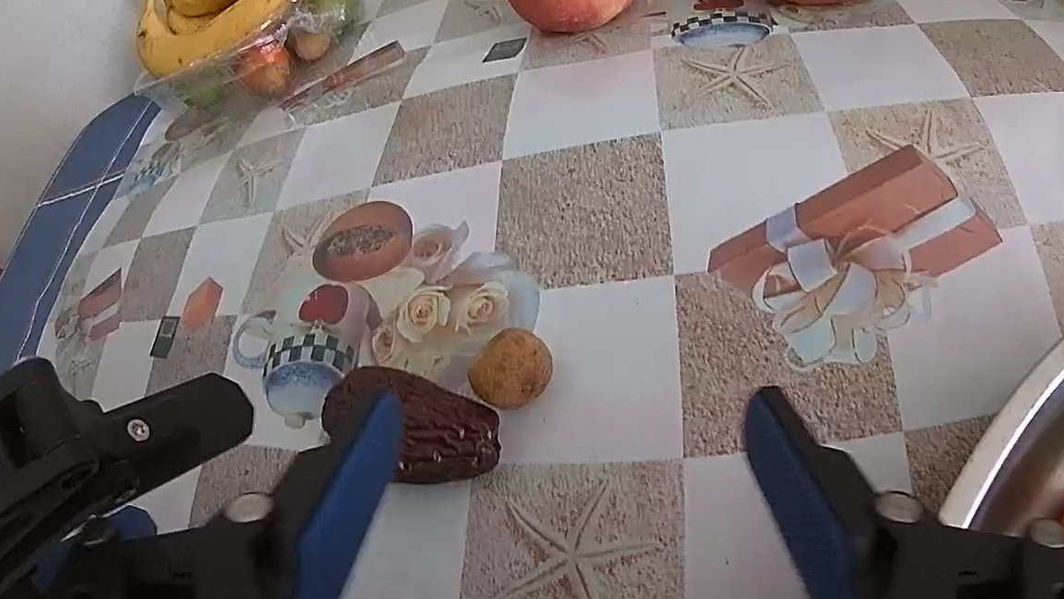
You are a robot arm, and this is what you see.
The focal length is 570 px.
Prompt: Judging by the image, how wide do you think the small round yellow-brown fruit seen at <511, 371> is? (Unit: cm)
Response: Roughly 2.2 cm.

